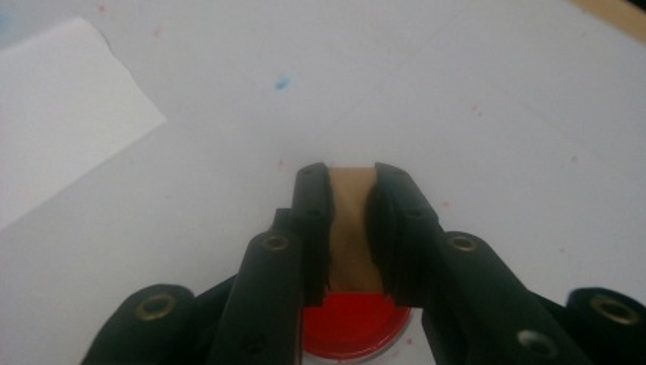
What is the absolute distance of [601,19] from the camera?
29.9cm

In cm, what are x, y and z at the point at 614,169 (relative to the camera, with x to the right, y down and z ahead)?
(20.3, -1.0, 22.7)

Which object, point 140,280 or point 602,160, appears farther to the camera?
point 602,160

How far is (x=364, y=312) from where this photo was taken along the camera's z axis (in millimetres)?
151

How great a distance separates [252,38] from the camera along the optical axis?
234mm

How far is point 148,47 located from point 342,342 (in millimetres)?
216

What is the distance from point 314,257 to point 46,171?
0.577ft

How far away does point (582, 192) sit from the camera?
21.5cm

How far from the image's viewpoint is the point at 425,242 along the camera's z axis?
7.8cm

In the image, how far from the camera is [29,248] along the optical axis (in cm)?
15.8

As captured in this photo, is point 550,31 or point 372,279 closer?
point 372,279

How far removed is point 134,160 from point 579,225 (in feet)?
0.88

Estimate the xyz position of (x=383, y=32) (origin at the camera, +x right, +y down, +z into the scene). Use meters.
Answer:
(0.047, -0.116, 0.254)

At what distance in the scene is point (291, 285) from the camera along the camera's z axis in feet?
0.20

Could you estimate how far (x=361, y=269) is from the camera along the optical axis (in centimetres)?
9.3

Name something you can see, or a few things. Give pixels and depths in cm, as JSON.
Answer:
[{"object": "red dish", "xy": [351, 326], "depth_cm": 14.8}]

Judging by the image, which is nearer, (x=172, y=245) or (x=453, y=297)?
(x=453, y=297)

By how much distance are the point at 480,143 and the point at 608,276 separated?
0.11 m
